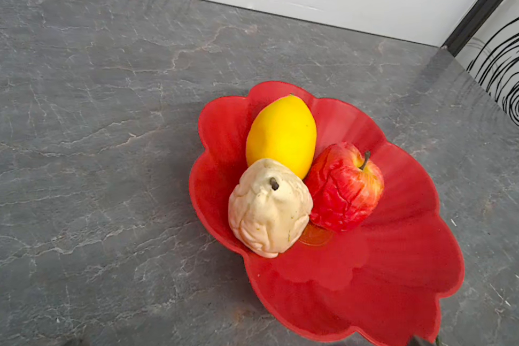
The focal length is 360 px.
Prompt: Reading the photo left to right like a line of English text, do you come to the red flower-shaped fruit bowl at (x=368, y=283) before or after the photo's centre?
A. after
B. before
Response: A

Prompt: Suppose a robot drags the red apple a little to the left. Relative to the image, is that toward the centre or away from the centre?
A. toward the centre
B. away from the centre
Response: A

